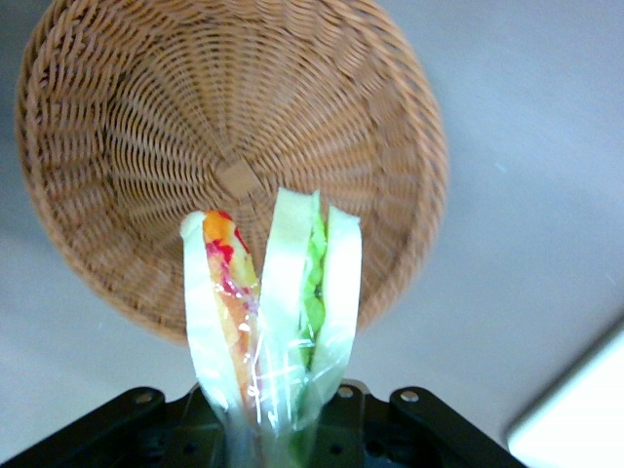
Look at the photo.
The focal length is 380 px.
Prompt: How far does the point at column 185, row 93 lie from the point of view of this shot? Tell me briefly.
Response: Estimated at 26.9 centimeters.

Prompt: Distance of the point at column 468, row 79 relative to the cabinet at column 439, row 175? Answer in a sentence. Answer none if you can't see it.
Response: none

